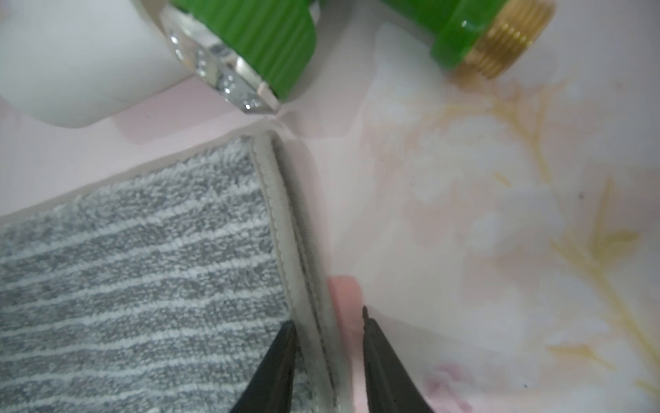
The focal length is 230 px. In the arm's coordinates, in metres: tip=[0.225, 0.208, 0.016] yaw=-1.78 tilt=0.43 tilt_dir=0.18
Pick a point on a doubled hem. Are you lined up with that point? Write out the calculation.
Doubled hem: at (285, 250)
Spot straight below the gripper: (329, 330)
Offset right in the picture ≈ -0.015 m
Offset up in the picture ≈ 0.034 m
Picture right, in the arm's axes = (cos(yaw), sin(yaw)) = (cos(-1.78), sin(-1.78)) = (-0.208, -0.978)
Picture up, in the arm's axes = (-sin(yaw), cos(yaw)) = (0.978, -0.208)
Move = offset right × picture right + offset up × picture up = -0.015 × (-0.208, -0.978) + 0.034 × (0.978, -0.208) = (0.036, 0.008) m
Goal = tip + move = (0.225, 0.208) + (0.036, 0.008) = (0.261, 0.216) m
Length of the move = √(0.036² + 0.008²) = 0.037 m
Lined up (within 0.02 m)? 0.037 ≥ 0.02, so no
